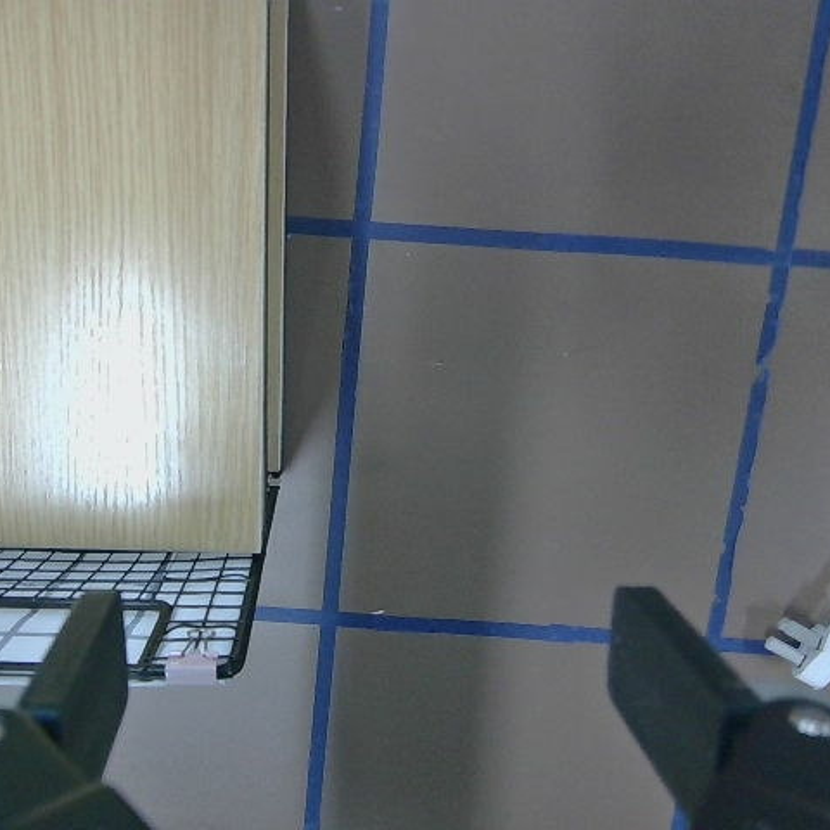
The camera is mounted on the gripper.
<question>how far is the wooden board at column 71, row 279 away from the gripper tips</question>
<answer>11.6 inches</answer>
